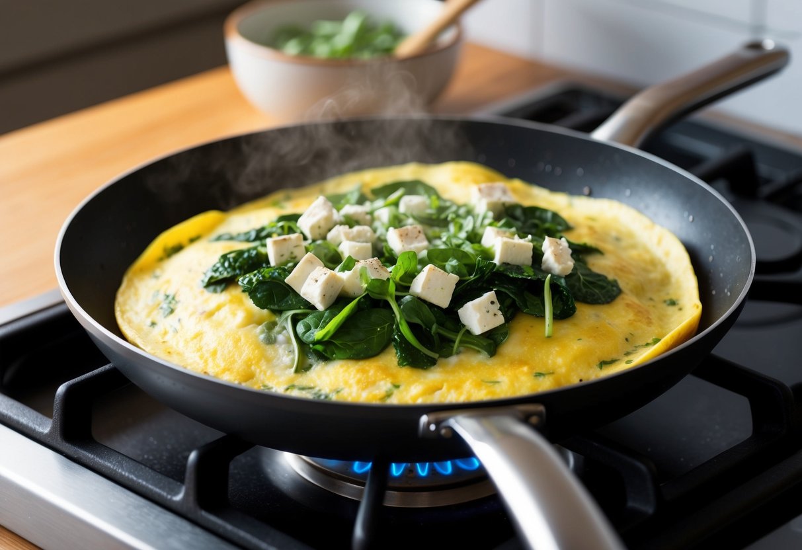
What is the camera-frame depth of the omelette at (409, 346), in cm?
52.9
